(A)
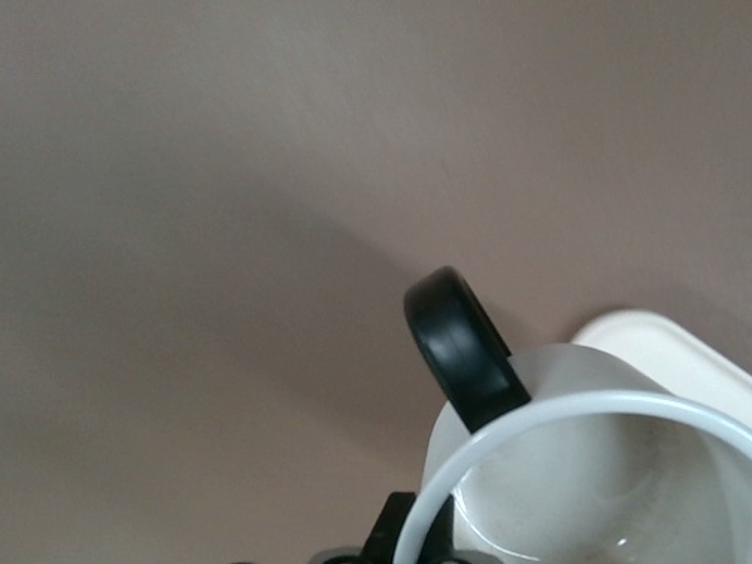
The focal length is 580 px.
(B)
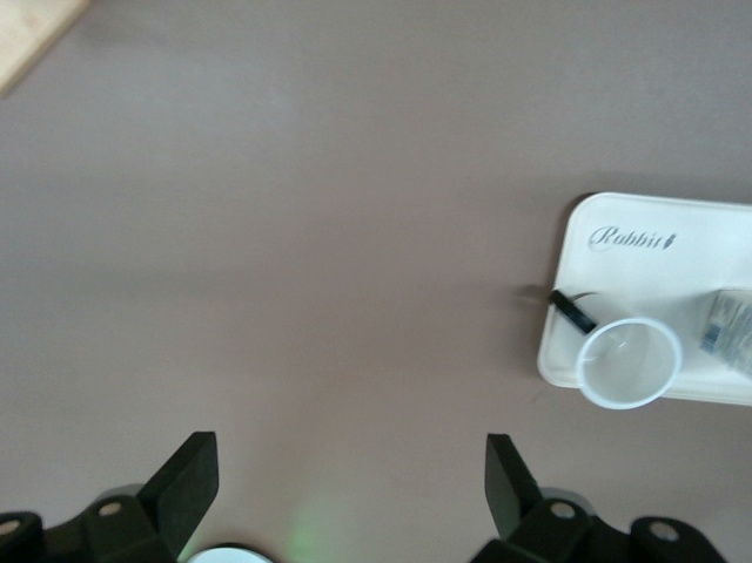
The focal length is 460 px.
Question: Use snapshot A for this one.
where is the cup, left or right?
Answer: right

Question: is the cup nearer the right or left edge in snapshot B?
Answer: right

